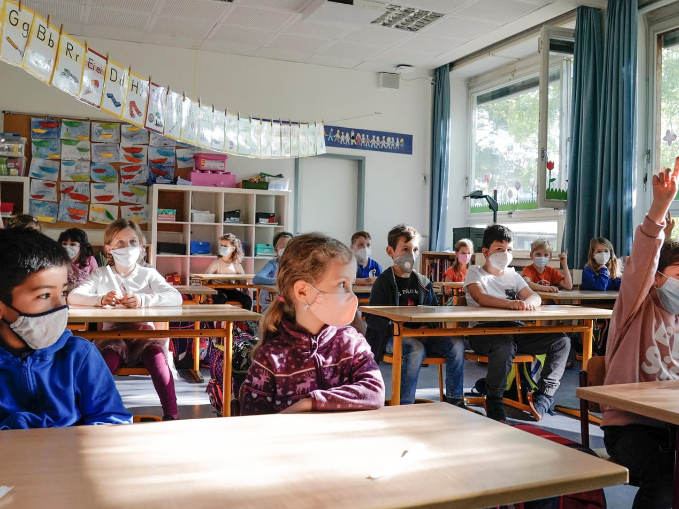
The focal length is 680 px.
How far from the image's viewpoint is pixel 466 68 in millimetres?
8231

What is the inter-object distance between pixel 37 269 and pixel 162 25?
6.04 m

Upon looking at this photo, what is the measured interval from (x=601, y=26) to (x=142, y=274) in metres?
4.79

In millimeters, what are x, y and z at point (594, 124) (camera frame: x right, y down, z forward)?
(2319, -1178, 6163)

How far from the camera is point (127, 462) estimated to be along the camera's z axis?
1.06m

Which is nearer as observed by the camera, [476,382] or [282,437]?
[282,437]

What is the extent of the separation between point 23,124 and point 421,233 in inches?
189

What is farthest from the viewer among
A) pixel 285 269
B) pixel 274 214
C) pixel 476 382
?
pixel 274 214

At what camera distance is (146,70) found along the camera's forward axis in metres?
7.57

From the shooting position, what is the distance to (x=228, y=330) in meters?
3.19

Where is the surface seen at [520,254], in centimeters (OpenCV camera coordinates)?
(197, 0, 740)

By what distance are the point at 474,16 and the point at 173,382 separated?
488cm

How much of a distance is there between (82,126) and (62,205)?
879mm

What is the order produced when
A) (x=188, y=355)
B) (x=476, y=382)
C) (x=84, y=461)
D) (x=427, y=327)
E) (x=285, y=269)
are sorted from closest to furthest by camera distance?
1. (x=84, y=461)
2. (x=285, y=269)
3. (x=427, y=327)
4. (x=476, y=382)
5. (x=188, y=355)

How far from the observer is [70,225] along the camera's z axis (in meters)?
7.30

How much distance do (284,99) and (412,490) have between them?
7546 millimetres

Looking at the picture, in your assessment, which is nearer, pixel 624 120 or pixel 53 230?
pixel 624 120

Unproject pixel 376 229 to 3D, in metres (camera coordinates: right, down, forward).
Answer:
(0.48, -0.31, 8.64)

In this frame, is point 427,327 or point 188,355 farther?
point 188,355

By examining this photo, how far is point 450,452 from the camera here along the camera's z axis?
115 centimetres

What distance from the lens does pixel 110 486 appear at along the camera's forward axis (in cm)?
95

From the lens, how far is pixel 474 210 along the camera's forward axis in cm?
870

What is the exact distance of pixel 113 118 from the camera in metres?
7.43
